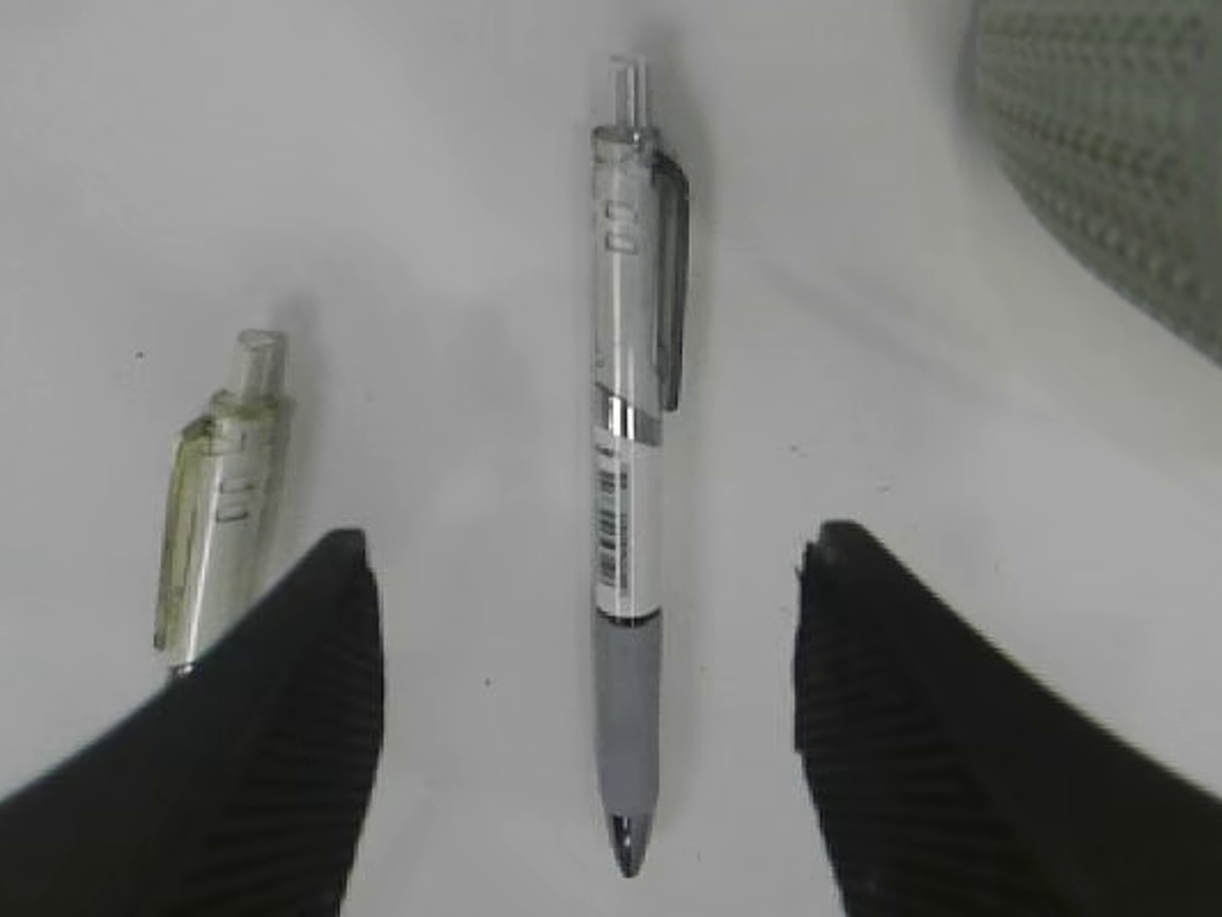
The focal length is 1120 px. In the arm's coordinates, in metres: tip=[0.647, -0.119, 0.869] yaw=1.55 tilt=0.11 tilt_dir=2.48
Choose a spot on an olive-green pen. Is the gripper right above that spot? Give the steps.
Olive-green pen: pixel (219, 506)
Spot straight below the gripper: (549, 326)
Offset right in the picture ~ -0.054 m
Offset up in the picture ~ -0.026 m
Picture right, in the arm's axes = (cos(yaw), sin(yaw)) = (cos(1.55), sin(1.55)) = (0.021, 1.000)
Picture up, in the arm's axes = (-sin(yaw), cos(yaw)) = (-1.000, 0.021)
Move = offset right * picture right + offset up * picture up = -0.054 * (0.021, 1.000) + (-0.026) * (-1.000, 0.021) = (0.025, -0.055) m
Target = tip + move = (0.647, -0.119) + (0.025, -0.055) = (0.672, -0.174) m
Length of the move = sqrt(0.025**2 + (-0.055)**2) = 0.060 m
Lined up (within 0.02 m)? 0.060 >= 0.02, so no
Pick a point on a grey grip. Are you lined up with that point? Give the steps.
Grey grip: pixel (628, 713)
Spot straight below the gripper: (549, 326)
Offset right in the picture ~ 0.012 m
Offset up in the picture ~ -0.068 m
Picture right, in the arm's axes = (cos(yaw), sin(yaw)) = (cos(1.55), sin(1.55)) = (0.021, 1.000)
Picture up, in the arm's axes = (-sin(yaw), cos(yaw)) = (-1.000, 0.021)
Move = offset right * picture right + offset up * picture up = 0.012 * (0.021, 1.000) + (-0.068) * (-1.000, 0.021) = (0.068, 0.011) m
Target = tip + move = (0.647, -0.119) + (0.068, 0.011) = (0.715, -0.108) m
Length of the move = sqrt(0.068**2 + 0.011**2) = 0.069 m
Lined up (within 0.02 m)? 0.069 >= 0.02, so no
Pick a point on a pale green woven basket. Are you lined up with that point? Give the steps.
Pale green woven basket: pixel (1142, 90)
Spot straight below the gripper: (549, 326)
Offset right in the picture ~ 0.053 m
Offset up in the picture ~ 0.049 m
Picture right, in the arm's axes = (cos(yaw), sin(yaw)) = (cos(1.55), sin(1.55)) = (0.021, 1.000)
Picture up, in the arm's axes = (-sin(yaw), cos(yaw)) = (-1.000, 0.021)
Move = offset right * picture right + offset up * picture up = 0.053 * (0.021, 1.000) + 0.049 * (-1.000, 0.021) = (-0.048, 0.054) m
Target = tip + move = (0.647, -0.119) + (-0.048, 0.054) = (0.599, -0.065) m
Length of the move = sqrt((-0.048)**2 + 0.054**2) = 0.072 m
Lined up (within 0.02 m)? 0.072 >= 0.02, so no
